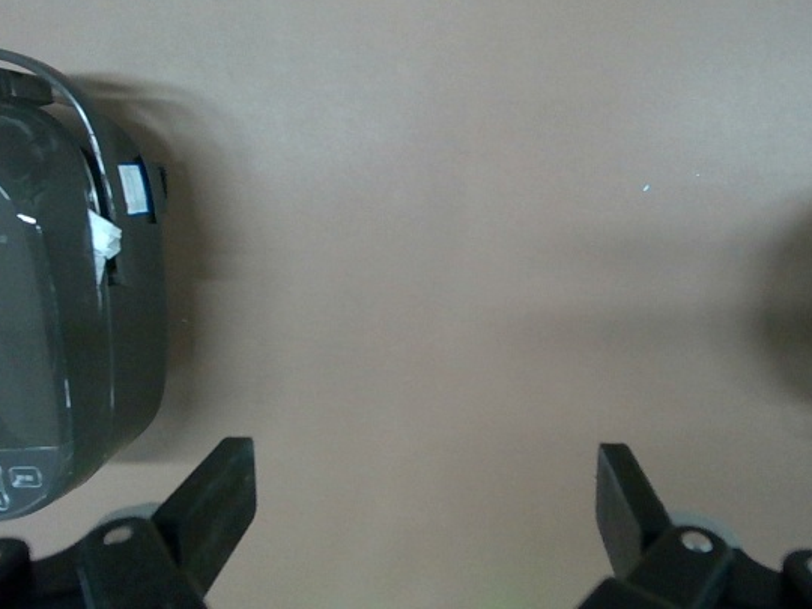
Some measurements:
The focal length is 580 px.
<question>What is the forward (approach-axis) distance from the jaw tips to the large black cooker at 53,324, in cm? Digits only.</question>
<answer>27.2</answer>
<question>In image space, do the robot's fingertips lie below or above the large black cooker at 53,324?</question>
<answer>Below</answer>
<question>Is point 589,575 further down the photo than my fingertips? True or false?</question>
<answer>True</answer>
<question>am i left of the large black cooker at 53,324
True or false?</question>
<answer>False</answer>
